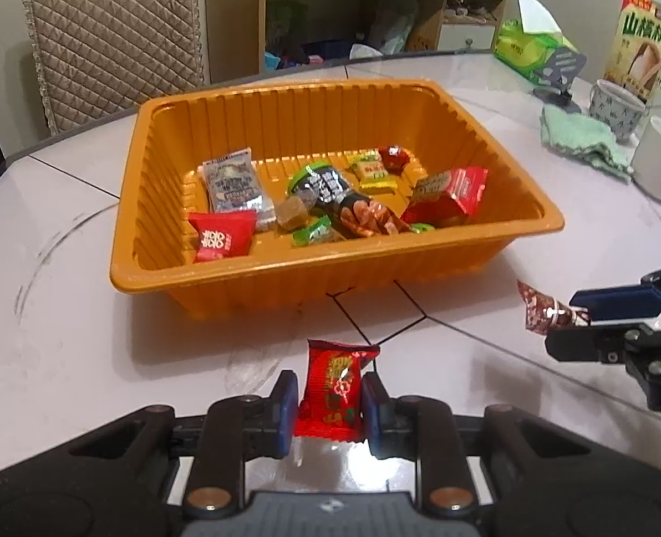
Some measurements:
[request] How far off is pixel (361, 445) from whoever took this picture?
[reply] Estimated at 8.2 inches.
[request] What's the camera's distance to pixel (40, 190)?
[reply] About 13.0 inches from the camera.
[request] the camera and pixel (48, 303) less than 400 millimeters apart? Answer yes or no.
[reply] Yes.
